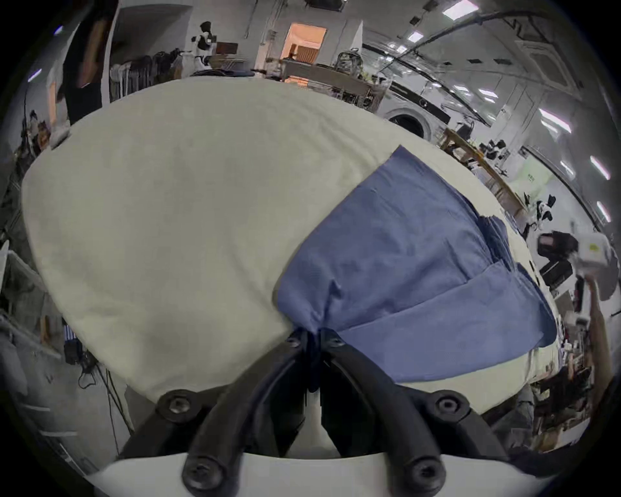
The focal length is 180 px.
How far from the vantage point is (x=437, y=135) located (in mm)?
1127

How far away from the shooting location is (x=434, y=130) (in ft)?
3.634

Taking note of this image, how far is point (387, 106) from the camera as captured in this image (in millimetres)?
1088

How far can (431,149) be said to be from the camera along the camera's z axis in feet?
2.184

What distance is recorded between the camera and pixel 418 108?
1.013 metres

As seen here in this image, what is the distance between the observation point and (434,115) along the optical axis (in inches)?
39.54

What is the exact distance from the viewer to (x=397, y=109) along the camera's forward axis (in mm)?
1085
